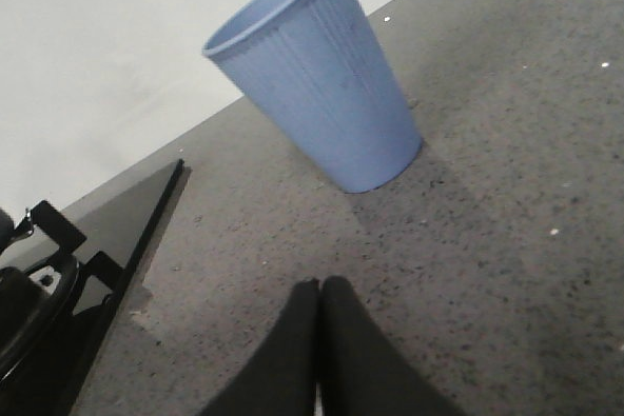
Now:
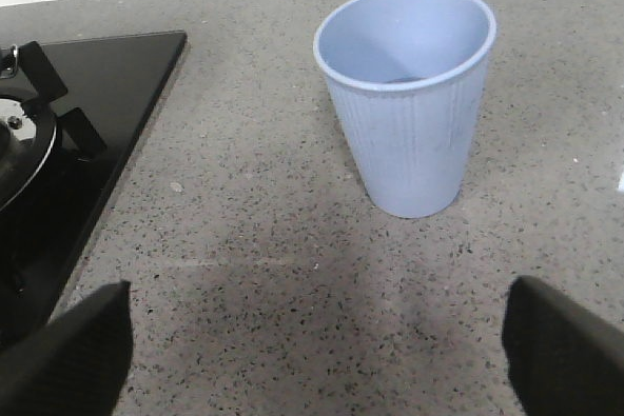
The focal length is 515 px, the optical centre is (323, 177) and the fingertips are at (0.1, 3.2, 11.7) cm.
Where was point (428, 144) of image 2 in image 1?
[332, 82]
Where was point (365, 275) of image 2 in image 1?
[345, 249]
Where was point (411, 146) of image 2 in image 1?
[317, 91]
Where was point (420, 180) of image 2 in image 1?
[354, 130]
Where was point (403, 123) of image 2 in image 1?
[290, 66]
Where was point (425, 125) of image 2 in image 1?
[313, 60]
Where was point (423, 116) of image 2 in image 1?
[302, 49]
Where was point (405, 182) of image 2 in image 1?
[343, 140]
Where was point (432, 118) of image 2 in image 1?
[314, 49]
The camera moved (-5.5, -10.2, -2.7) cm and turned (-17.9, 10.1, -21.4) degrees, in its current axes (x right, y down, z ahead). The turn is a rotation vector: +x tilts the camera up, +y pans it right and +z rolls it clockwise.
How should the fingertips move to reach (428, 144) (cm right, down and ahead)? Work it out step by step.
Same point in image 1: (332, 82)
Lens distortion: small
Without the rotation = (332, 82) rotated by (17.9, -10.1, 21.4) degrees = (309, -105)
Parallax in y = -105 − 144 = -249 px
Pixels from centre = -105 − 177 = -282 px
Depth = (focal length × move down − pixels from centre × move ahead) / parallax = (515 × (-10.2) − (-282) × (-2.7)) / (-249) = (-5253 − 761.4) / (-249) = -6014.4 / (-249) = 24.2 cm
Right of the camera = (x − centre x) × depth / focal length = (428 − 323) × 24.2 / 515 = 4.9 cm
Down from the camera = (y − centre y) × depth / focal length = (144 − 177) × 24.2 / 515 = -1.6 cm
From the fingertips = (right, down, depth) − fingertips = (4.9, -1.6, 24.2) − (0.1, 3.2, 11.7) = (4.8, -4.8, 12.5) cm
Between the fingers? no
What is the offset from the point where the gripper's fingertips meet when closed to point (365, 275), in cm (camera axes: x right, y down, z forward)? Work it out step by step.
Same point in image 1: (345, 249)
Lens distortion: small
Without the rotation = (345, 249) rotated by (17.9, -10.1, 21.4) degrees = (257, 76)
Parallax in y = 76 − 275 = -199 px
Pixels from centre = 76 − 177 = -101 px
Depth = (focal length × move down − pixels from centre × move ahead) / parallax = (515 × (-10.2) − (-101) × (-2.7)) / (-199) = (-5253 − 272.7) / (-199) = -5525.7 / (-199) = 27.8 cm
Right of the camera = (x − centre x) × depth / focal length = (365 − 323) × 27.8 / 515 = 2.3 cm
Down from the camera = (y − centre y) × depth / focal length = (275 − 177) × 27.8 / 515 = 5.3 cm
From the fingertips = (right, down, depth) − fingertips = (2.3, 5.3, 27.8) − (0.1, 3.2, 11.7) = (2.2, 2.1, 16.1) cm
Between the fingers? no
